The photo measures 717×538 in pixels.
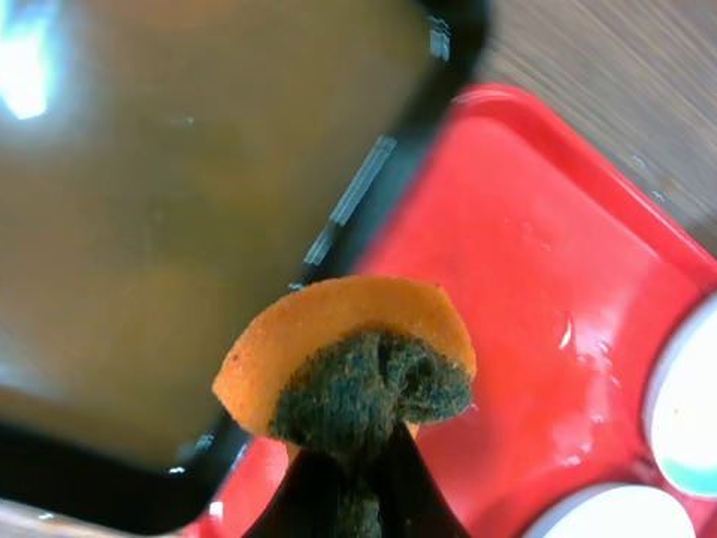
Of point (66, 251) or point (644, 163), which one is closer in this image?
point (66, 251)

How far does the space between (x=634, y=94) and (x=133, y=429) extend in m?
0.319

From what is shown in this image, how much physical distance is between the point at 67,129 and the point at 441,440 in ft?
0.810

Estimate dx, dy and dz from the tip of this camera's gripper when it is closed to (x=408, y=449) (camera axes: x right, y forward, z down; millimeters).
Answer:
(8, -18, -5)

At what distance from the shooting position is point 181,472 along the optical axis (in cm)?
24.3

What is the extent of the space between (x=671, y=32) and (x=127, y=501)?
37.8 centimetres

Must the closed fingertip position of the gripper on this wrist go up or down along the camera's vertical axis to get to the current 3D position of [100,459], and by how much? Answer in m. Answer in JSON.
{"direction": "down", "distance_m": 0.056}

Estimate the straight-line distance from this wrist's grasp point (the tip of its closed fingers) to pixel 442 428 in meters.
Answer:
0.206

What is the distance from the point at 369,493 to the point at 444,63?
0.673 ft

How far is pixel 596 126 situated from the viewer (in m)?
0.269

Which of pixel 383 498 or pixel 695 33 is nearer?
pixel 383 498

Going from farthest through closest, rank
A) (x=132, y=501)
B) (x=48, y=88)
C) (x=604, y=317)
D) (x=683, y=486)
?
(x=683, y=486), (x=604, y=317), (x=132, y=501), (x=48, y=88)

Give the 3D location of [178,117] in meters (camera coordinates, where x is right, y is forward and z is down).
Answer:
(-0.075, 0.203, -0.063)

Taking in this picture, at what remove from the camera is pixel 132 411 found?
0.227 meters

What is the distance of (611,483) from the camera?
335mm

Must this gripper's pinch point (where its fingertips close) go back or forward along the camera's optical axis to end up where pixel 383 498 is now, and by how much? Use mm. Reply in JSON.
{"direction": "back", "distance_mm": 31}

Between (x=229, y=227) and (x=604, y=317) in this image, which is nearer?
(x=229, y=227)

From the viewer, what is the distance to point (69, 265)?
0.671ft

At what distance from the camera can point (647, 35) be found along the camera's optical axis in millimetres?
265

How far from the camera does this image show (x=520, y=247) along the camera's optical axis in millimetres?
270

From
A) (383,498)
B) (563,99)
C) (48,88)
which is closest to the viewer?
(383,498)

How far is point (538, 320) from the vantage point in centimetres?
28.6

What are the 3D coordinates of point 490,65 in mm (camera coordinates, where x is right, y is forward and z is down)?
(67, 242, -102)

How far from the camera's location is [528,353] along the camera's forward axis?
0.951 feet

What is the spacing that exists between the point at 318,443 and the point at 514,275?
0.700 feet

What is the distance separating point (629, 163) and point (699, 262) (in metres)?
0.084

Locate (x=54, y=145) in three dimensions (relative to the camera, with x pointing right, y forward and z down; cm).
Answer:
(-12.1, 19.3, -4.9)
